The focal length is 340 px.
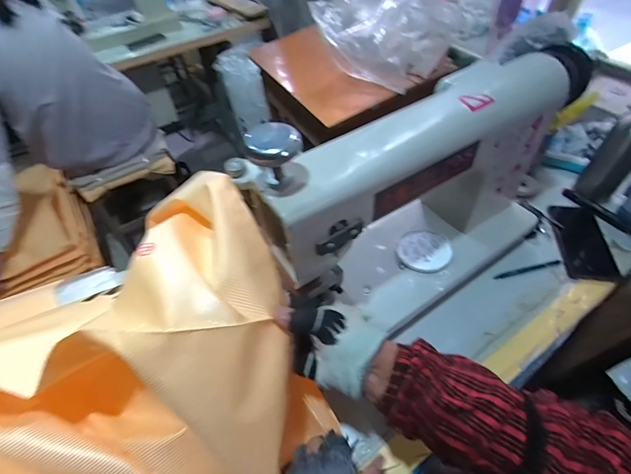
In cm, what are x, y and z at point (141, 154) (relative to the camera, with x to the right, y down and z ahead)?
(-63.2, -29.9, 122.5)

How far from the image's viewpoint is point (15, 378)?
0.321 metres

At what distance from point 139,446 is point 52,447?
8.1 cm

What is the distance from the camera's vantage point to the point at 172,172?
4.372 ft

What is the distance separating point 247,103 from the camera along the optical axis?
153.2 centimetres

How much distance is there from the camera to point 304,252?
0.363 m

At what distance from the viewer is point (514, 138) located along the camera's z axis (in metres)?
0.465

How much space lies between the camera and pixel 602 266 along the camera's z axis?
2.436 feet

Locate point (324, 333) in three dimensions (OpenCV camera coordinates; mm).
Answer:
(9, 94, 327)

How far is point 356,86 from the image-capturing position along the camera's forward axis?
98.9 centimetres

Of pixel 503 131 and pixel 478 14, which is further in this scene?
pixel 478 14

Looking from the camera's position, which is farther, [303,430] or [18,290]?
[18,290]

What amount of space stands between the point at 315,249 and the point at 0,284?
45.19 inches

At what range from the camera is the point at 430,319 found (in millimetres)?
554

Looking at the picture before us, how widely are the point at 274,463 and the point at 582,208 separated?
72.4 cm

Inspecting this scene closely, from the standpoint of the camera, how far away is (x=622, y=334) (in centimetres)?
64.2

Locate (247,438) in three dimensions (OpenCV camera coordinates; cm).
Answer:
(-6.2, 18.4, 31.0)

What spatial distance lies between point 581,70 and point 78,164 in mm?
1301

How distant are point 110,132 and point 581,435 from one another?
1.304m

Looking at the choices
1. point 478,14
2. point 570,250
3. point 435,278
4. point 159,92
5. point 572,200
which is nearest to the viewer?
point 435,278

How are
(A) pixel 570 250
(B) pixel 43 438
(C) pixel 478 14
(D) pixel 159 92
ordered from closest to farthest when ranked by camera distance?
(B) pixel 43 438, (A) pixel 570 250, (C) pixel 478 14, (D) pixel 159 92

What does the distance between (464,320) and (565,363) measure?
385 mm
